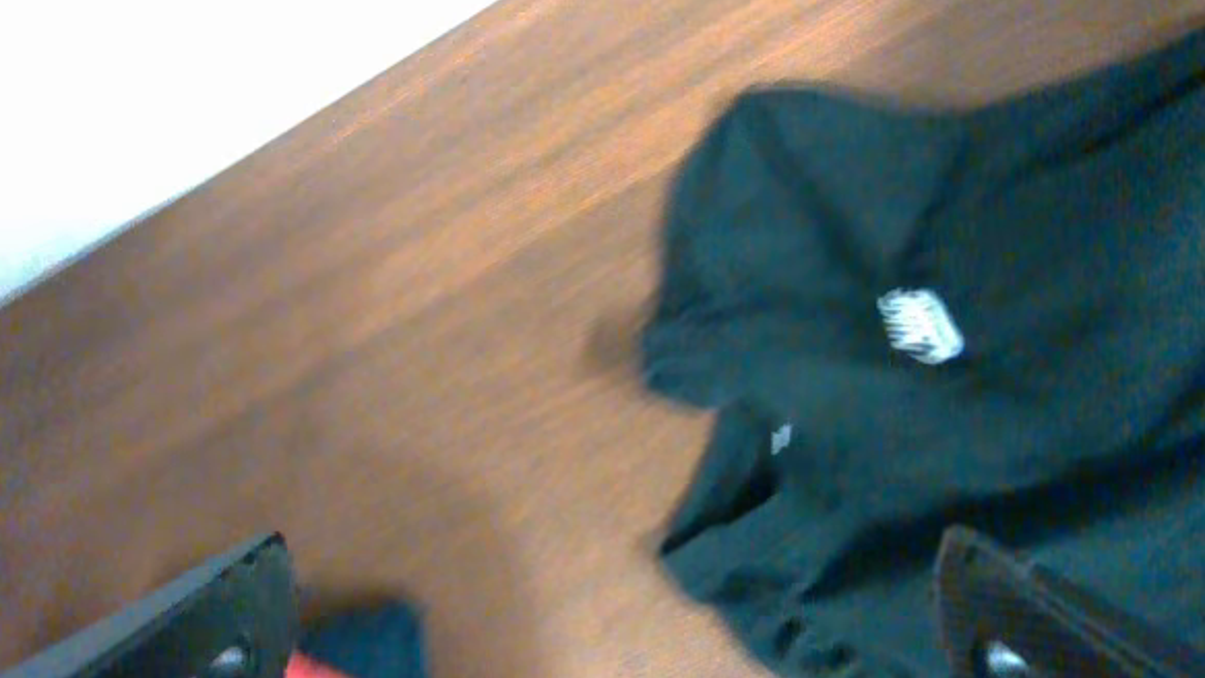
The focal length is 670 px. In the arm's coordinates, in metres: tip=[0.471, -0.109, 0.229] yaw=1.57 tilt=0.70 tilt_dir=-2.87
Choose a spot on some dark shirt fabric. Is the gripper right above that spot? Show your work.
Dark shirt fabric: pixel (1069, 205)
Spot straight below the gripper: (724, 499)
Offset right in the picture ≈ 0.163 m
Offset up in the picture ≈ 0.136 m
Picture right, in the arm's axes = (cos(yaw), sin(yaw)) = (cos(1.57), sin(1.57)) = (0.001, 1.000)
Picture up, in the arm's axes = (-sin(yaw), cos(yaw)) = (-1.000, 0.001)
Move = offset right × picture right + offset up × picture up = 0.163 × (0.001, 1.000) + 0.136 × (-1.000, 0.001) = (-0.136, 0.163) m
New position = tip + move = (0.471, -0.109) + (-0.136, 0.163) = (0.335, 0.054) m
Length of the move = √((-0.136)² + 0.163²) = 0.212 m
Lined up (within 0.02 m)? 0.212 ≥ 0.02, so no
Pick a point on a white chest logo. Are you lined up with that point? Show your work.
White chest logo: pixel (918, 325)
Spot straight below the gripper: (724, 499)
Offset right in the picture ≈ 0.092 m
Offset up in the picture ≈ 0.081 m
Picture right, in the arm's axes = (cos(yaw), sin(yaw)) = (cos(1.57), sin(1.57)) = (0.001, 1.000)
Picture up, in the arm's axes = (-sin(yaw), cos(yaw)) = (-1.000, 0.001)
Move = offset right × picture right + offset up × picture up = 0.092 × (0.001, 1.000) + 0.081 × (-1.000, 0.001) = (-0.081, 0.092) m
New position = tip + move = (0.471, -0.109) + (-0.081, 0.092) = (0.390, -0.017) m
Length of the move = √((-0.081)² + 0.092²) = 0.123 m
Lined up (within 0.02 m)? 0.123 ≥ 0.02, so no
